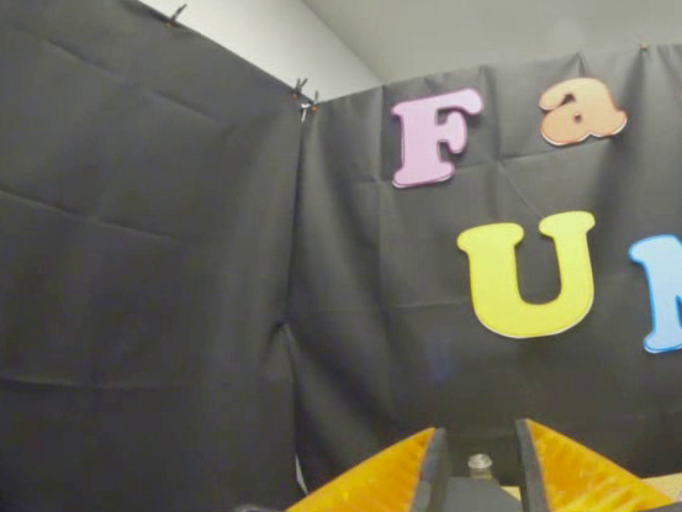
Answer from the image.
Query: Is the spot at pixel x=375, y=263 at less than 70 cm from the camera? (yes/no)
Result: No.
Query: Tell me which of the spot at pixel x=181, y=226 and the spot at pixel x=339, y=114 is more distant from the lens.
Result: spot at pixel x=339, y=114
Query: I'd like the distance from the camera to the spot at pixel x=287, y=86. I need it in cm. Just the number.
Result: 142
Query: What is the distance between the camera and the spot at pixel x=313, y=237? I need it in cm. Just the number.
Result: 123
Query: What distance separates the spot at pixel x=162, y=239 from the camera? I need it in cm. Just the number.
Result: 94
